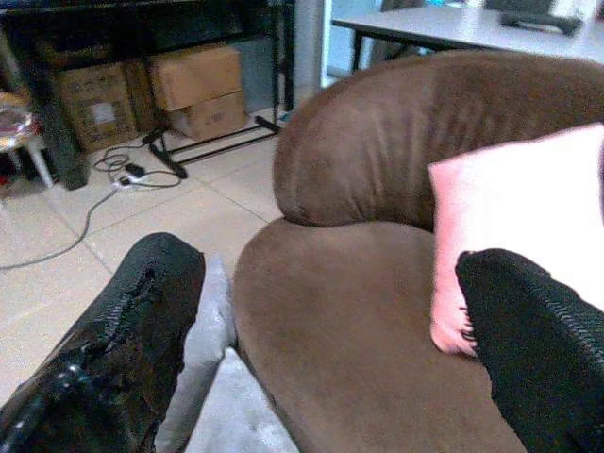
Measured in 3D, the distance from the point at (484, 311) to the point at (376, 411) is four hundred seventy-one millimetres.
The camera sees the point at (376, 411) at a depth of five hundred two millimetres.
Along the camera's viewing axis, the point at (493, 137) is seven hundred thirty-six millimetres out.
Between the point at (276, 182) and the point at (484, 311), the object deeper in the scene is the point at (276, 182).
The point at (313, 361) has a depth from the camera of five hundred sixty-three millimetres.
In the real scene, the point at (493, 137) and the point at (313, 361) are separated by five hundred thirty-nine millimetres, point to point.
